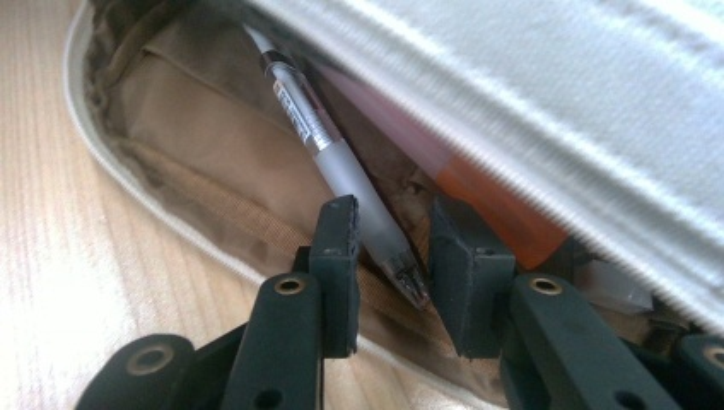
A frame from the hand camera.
- camera depth of the orange pen at column 485, row 200 (metres): 0.099
- point-to-point distance the orange pen at column 485, row 200–point column 192, row 289 (metres): 0.091
- 3D distance between point column 364, row 282 and point column 361, row 345 (metres): 0.021
- point column 50, row 178 range from camera (metres): 0.124
- range to point column 192, row 289 (metres): 0.114
